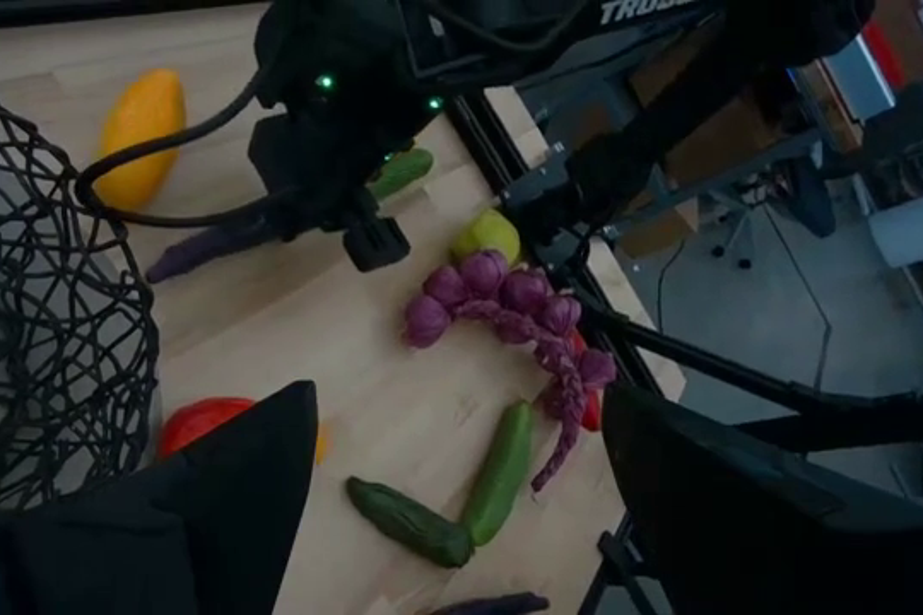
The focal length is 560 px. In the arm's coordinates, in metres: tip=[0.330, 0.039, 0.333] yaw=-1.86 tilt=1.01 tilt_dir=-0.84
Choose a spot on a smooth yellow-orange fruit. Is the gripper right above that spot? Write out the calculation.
Smooth yellow-orange fruit: at (147, 111)
Going straight down, the gripper lands at: (87, 527)
Error right in the image ≈ -0.040 m (measured parallel to the ground, though from here the point appears right of the landing spot)
Error up in the image ≈ 0.277 m
Image right, in the arm's axes = (cos(yaw), sin(yaw)) = (cos(-1.86), sin(-1.86)) = (-0.285, -0.958)
Image up, in the arm's axes = (-sin(yaw), cos(yaw)) = (0.958, -0.285)
Move = error right × image right + error up × image up = -0.040 × (-0.285, -0.958) + 0.277 × (0.958, -0.285) = (0.277, -0.041) m
Goal = tip + move = (0.330, 0.039) + (0.277, -0.041) = (0.607, -0.002) m
Distance to move = √(0.277² + (-0.041)²) = 0.280 m
Lined up (within 0.02 m)? 0.280 ≥ 0.02, so no
